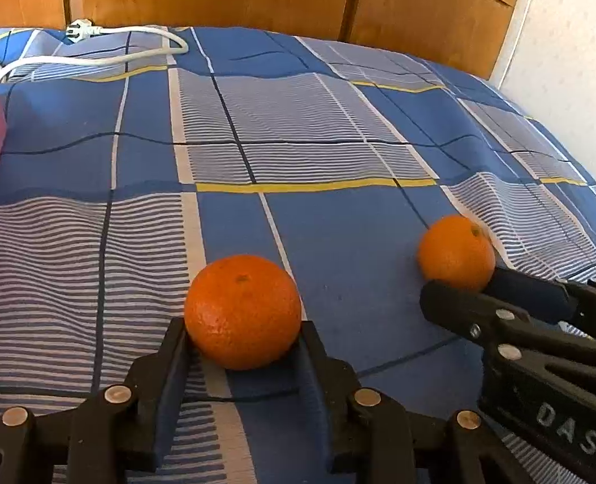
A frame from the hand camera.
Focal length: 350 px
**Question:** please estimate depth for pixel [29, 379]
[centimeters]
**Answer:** 8.7

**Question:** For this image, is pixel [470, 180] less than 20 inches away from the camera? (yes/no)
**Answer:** Yes.

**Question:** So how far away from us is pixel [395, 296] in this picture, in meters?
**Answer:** 0.154

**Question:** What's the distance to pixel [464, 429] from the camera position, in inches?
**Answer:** 2.6

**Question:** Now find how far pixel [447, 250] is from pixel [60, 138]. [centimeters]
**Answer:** 23.1

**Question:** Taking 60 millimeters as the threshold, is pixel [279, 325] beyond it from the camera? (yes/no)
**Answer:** Yes.

